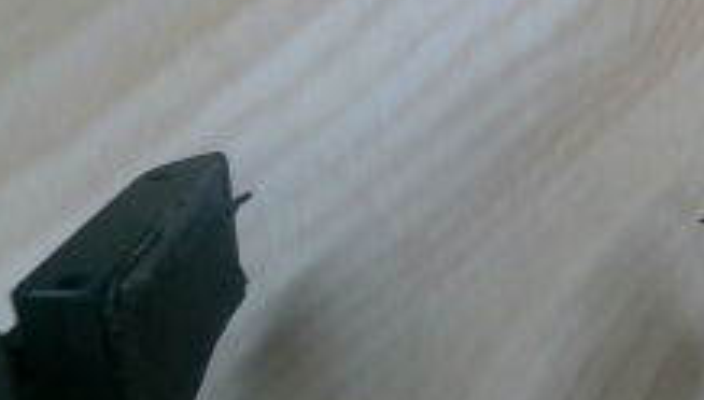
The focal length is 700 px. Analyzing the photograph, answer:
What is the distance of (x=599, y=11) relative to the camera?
13.2cm

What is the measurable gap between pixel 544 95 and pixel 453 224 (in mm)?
30

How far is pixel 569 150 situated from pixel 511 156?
0.011 m

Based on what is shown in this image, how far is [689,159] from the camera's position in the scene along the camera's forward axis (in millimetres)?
119

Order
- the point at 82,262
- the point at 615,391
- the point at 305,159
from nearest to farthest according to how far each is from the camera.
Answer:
the point at 82,262 < the point at 615,391 < the point at 305,159

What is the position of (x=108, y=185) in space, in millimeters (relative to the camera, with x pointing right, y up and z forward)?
(-42, 2, 127)

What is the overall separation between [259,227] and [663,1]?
0.089 metres

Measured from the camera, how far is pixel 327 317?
11.5 centimetres

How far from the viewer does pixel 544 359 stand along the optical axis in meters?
0.108

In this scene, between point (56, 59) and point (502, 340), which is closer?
point (502, 340)

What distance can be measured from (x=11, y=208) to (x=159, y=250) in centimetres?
6.2

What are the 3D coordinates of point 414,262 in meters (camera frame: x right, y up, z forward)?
(0.011, -0.011, 0.117)

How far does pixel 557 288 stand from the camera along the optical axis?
0.112m

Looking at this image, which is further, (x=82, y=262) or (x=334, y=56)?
(x=334, y=56)

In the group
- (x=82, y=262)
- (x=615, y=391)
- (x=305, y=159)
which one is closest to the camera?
(x=82, y=262)

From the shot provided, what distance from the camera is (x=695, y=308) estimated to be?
109 millimetres

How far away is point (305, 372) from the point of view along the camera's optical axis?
11.2 cm

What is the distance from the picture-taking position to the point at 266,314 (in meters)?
0.116

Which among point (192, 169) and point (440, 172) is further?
point (440, 172)

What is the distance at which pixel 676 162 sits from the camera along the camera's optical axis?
0.390 ft

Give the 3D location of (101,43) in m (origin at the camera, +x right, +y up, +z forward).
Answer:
(-0.047, 0.029, 0.139)

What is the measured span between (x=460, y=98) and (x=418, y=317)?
41 millimetres

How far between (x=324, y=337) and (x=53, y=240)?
0.049 m
